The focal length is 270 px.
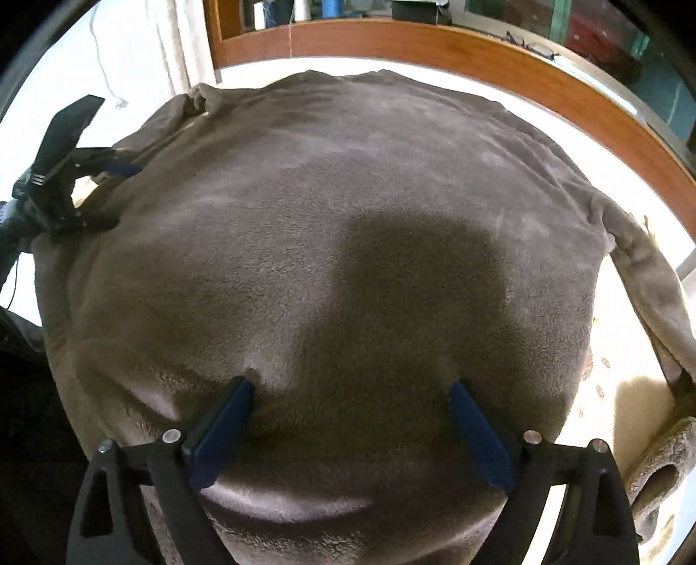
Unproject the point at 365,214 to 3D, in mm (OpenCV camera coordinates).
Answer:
(9, -54, 165)

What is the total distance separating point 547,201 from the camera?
0.181m

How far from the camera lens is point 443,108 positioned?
0.991ft

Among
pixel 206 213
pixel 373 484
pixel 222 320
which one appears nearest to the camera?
pixel 373 484

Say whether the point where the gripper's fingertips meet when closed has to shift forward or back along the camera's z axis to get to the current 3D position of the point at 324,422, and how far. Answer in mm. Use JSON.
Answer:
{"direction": "back", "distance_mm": 24}

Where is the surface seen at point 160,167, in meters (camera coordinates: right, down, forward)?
(-0.206, -0.142, 0.208)

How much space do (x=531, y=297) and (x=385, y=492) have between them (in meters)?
0.133

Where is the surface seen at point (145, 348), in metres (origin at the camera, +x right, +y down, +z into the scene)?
(-0.113, 0.027, 0.113)

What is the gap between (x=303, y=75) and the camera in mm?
343

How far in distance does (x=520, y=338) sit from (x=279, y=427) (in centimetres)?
12.9

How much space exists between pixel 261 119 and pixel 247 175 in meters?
0.143

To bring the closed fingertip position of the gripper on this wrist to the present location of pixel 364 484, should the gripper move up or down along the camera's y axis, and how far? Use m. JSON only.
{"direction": "down", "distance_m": 0.040}

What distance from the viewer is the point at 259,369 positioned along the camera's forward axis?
11.5cm

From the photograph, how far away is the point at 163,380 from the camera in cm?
10.5

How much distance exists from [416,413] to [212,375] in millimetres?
95

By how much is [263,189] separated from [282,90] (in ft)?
0.995

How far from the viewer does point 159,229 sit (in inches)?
6.32

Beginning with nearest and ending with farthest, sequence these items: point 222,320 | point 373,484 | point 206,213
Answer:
point 373,484, point 222,320, point 206,213

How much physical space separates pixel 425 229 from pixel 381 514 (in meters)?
0.156

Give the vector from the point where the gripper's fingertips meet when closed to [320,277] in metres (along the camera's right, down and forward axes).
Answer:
(-0.017, -0.048, 0.009)

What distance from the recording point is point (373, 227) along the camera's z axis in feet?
0.521

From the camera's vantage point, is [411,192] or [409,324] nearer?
[409,324]

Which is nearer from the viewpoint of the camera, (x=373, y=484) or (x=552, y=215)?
(x=373, y=484)

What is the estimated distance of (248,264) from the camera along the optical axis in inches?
5.65

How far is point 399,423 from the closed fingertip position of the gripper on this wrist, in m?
0.035

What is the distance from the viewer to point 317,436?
10.2 centimetres

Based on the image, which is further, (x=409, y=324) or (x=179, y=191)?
(x=179, y=191)
